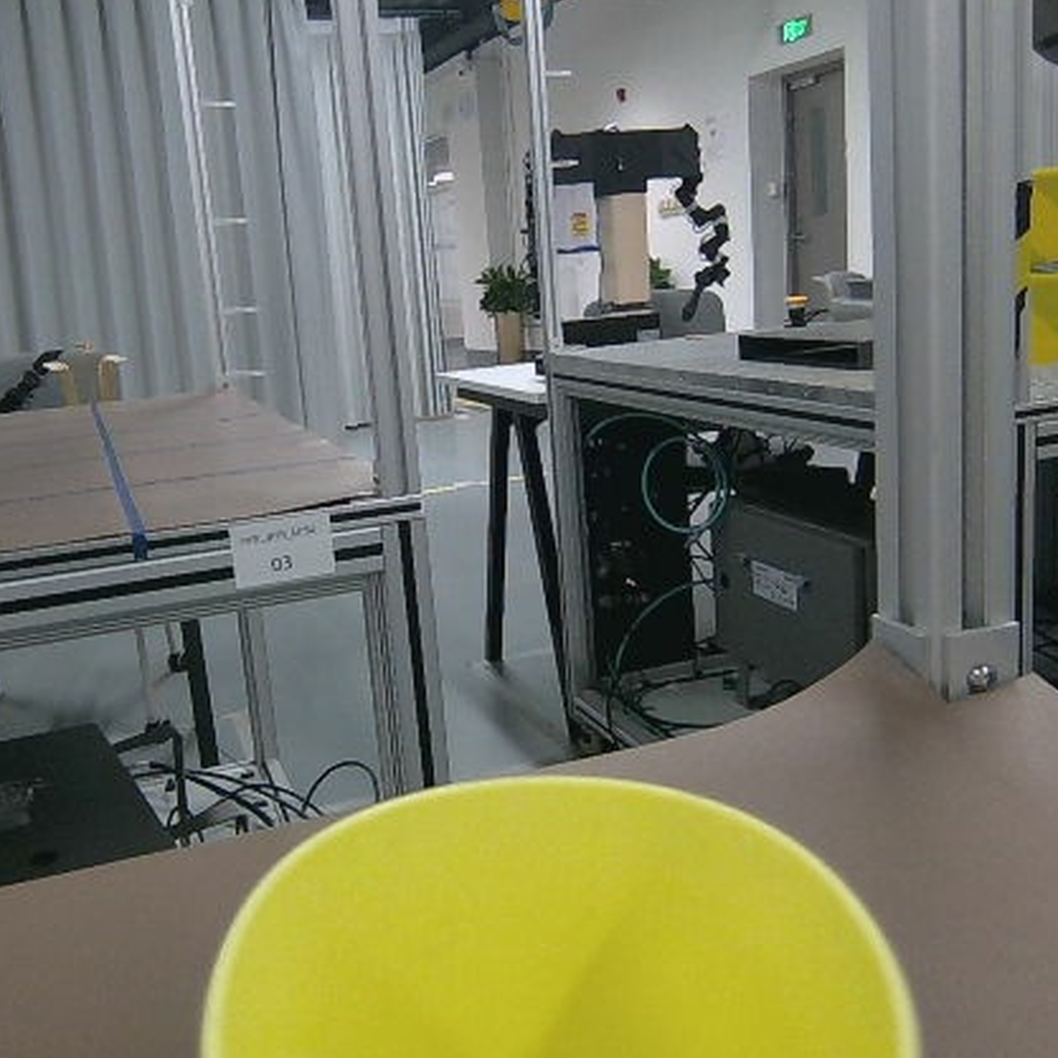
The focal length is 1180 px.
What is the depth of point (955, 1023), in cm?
23.7
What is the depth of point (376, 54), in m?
0.904
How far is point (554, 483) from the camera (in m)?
2.323
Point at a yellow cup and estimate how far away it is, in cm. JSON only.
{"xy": [440, 904], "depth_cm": 18.9}
